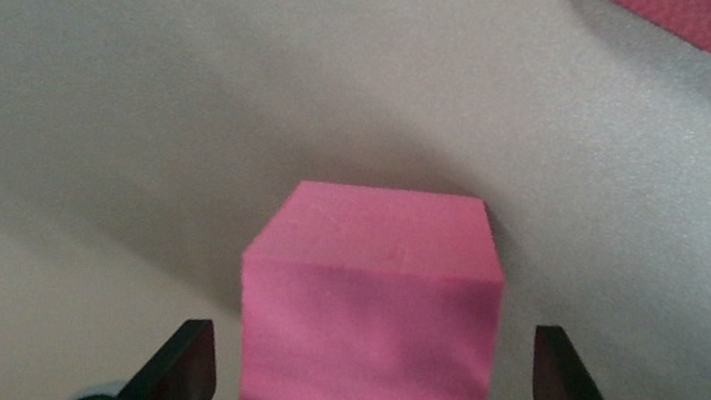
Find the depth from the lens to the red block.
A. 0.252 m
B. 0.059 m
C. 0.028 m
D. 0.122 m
D
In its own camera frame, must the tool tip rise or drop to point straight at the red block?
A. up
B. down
A
